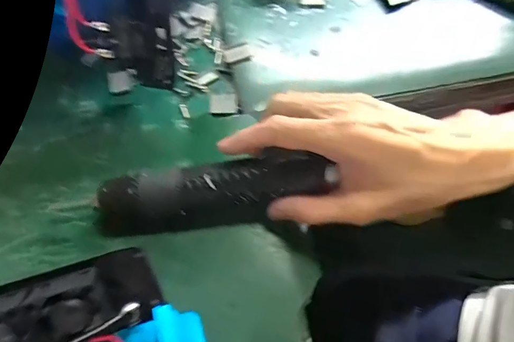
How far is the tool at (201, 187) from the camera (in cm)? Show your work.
Opposite edges: (98, 215), (336, 173)
Physical size across the line of sight ≈ 17.2 cm
Size in pixels = √((336 − 98)² + (215 − 173)²) = 242 px
Focal length ≈ 370 px
Distance = focal length × physical size / size in pixels = 370 × 17.2 / 242 = 26.3 cm
